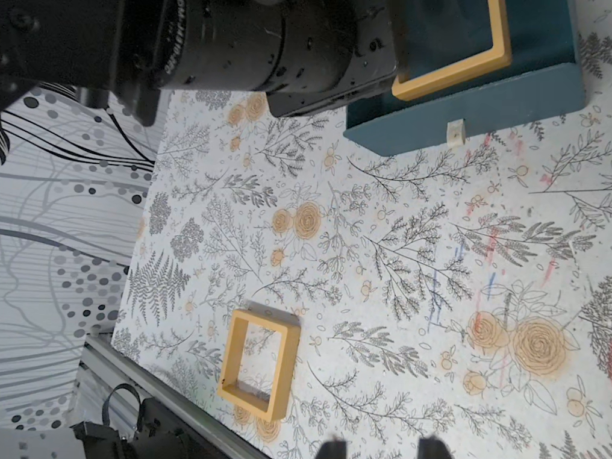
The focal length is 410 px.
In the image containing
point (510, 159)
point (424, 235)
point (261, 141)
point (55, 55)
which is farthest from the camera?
point (261, 141)

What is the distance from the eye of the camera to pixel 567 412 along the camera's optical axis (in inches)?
9.96

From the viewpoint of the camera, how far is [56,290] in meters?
0.719

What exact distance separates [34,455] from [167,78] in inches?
13.63

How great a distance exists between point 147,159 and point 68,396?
1.289ft

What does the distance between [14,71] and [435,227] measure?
0.293 m

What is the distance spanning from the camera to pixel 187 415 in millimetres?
530

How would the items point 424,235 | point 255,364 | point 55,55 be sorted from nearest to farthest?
point 55,55
point 424,235
point 255,364

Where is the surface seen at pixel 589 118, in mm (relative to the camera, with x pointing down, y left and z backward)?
(-78, -213, -271)

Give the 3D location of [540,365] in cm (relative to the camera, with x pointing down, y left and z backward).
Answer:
(9.3, -17.2, -27.0)

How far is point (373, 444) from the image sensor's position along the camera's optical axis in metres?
0.353

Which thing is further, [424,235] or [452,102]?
[424,235]

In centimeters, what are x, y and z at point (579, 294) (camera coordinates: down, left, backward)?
(4.4, -19.6, -25.8)

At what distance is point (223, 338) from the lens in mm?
520

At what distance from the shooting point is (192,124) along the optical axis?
2.127ft

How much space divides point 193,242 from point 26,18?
47.7cm

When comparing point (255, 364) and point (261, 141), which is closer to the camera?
point (255, 364)

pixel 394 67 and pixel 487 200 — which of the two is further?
pixel 487 200

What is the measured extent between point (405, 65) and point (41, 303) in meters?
0.687

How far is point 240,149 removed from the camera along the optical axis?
0.559 metres

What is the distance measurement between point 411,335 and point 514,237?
4.65 inches

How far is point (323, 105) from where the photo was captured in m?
0.266

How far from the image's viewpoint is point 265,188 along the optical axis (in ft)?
1.676
